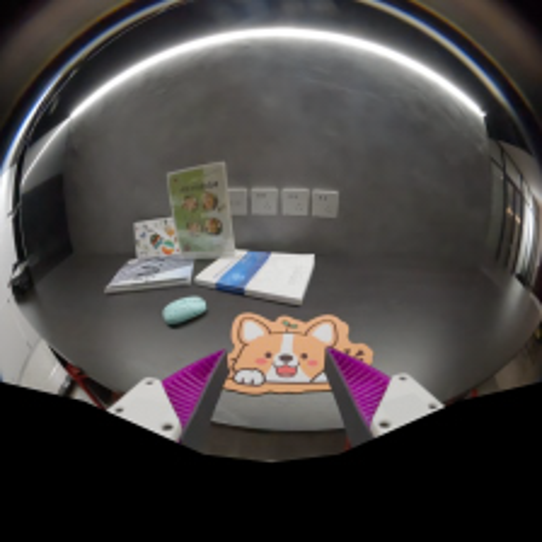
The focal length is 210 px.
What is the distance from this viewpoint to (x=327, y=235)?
72.4cm

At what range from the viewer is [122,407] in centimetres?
6.2

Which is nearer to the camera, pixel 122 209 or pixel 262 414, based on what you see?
pixel 262 414

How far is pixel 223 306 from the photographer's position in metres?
0.490

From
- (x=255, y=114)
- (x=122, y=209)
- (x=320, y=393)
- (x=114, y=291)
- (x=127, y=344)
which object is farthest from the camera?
(x=122, y=209)

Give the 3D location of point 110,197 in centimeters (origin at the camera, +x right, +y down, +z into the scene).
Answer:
(-73.2, -33.2, 70.2)

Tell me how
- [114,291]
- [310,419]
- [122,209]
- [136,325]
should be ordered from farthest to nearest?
[122,209] → [114,291] → [136,325] → [310,419]

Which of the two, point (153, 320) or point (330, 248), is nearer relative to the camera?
point (153, 320)

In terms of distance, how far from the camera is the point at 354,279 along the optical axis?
1.969 ft

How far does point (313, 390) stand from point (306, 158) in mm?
645

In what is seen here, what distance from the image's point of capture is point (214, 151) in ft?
2.046

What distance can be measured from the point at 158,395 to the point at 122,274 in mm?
690

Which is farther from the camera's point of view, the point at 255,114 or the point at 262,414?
the point at 255,114

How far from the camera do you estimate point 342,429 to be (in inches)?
8.63

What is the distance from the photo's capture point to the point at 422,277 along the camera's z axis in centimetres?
60.2

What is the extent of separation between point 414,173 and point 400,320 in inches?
21.78

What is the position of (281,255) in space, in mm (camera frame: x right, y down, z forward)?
(34, -48, 677)

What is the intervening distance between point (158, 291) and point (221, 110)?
627 mm

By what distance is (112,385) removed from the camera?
0.814 feet

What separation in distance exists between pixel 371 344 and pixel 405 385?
321 millimetres

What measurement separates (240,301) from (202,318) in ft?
0.346

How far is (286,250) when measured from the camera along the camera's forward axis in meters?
0.759

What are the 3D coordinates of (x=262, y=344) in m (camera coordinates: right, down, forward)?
(-0.016, 0.137, 0.374)
